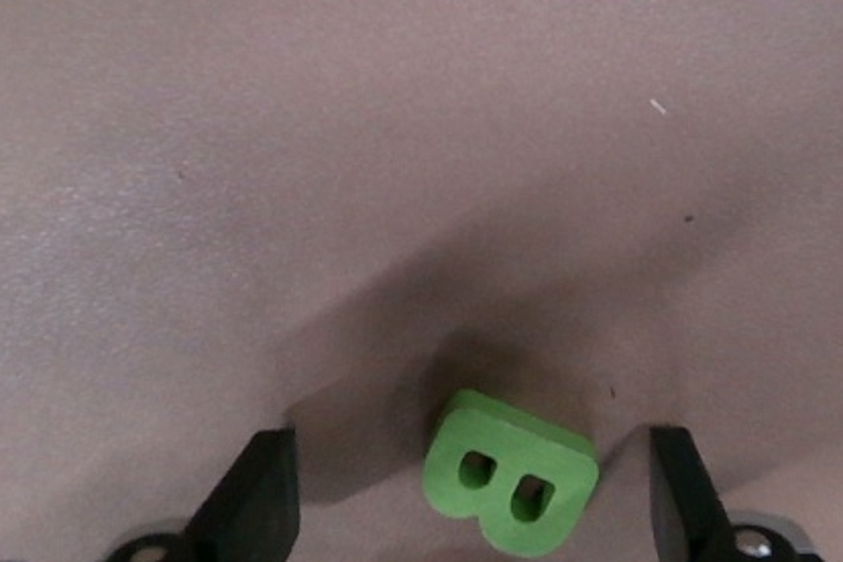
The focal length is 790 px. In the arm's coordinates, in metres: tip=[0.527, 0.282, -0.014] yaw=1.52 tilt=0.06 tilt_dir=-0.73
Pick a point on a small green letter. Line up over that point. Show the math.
Small green letter: pixel (503, 467)
Where the gripper would land: (471, 457)
Error right in the image ≈ 0.008 m
Error up in the image ≈ 0.006 m
Image right, in the arm's axes = (cos(yaw), sin(yaw)) = (cos(1.52), sin(1.52)) = (0.051, 0.999)
Image up, in the arm's axes = (-sin(yaw), cos(yaw)) = (-0.999, 0.051)
Move = error right × image right + error up × image up = 0.008 × (0.051, 0.999) + 0.006 × (-0.999, 0.051) = (-0.006, 0.008) m
Target = tip + move = (0.527, 0.282) + (-0.006, 0.008) = (0.521, 0.290) m
Distance to move = √((-0.006)² + 0.008²) = 0.010 m
Lined up to begin with (within 0.02 m)? 0.010 < 0.02, so yes
